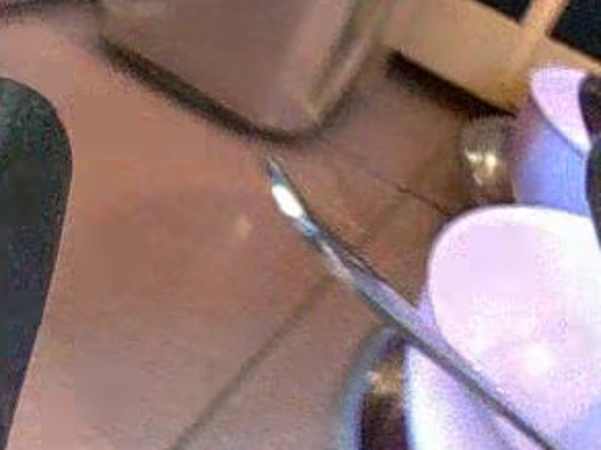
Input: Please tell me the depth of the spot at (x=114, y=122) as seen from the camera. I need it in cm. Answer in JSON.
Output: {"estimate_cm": 31.6}
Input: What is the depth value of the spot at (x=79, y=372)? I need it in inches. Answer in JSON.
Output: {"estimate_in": 8.5}
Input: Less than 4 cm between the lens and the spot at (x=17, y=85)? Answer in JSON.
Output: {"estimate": false}
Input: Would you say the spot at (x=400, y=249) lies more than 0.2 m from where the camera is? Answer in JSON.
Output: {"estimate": true}
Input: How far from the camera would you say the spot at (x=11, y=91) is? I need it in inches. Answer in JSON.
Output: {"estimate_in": 3.6}
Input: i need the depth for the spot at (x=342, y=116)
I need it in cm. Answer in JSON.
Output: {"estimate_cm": 39.6}
